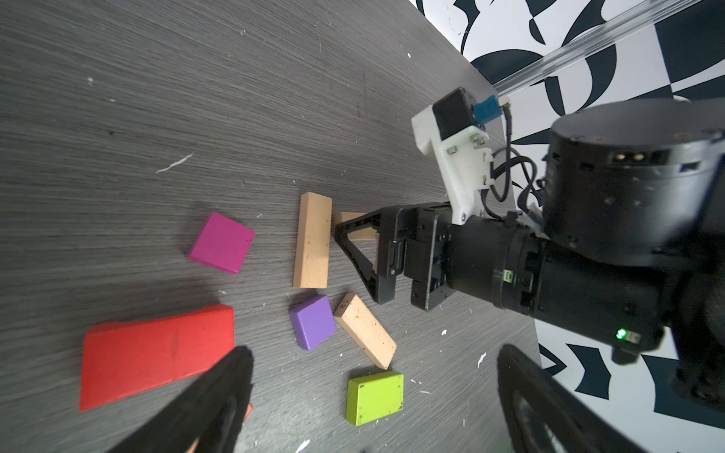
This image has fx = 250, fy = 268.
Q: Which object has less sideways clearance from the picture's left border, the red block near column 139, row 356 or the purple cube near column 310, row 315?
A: The red block.
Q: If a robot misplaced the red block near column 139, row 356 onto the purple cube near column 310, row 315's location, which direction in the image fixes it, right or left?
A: Left.
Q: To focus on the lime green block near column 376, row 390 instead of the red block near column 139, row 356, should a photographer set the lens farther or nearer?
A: Farther.
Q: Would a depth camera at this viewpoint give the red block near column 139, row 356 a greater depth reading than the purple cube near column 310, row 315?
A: No.
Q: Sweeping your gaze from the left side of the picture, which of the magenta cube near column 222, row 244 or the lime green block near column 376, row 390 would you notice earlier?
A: The magenta cube.
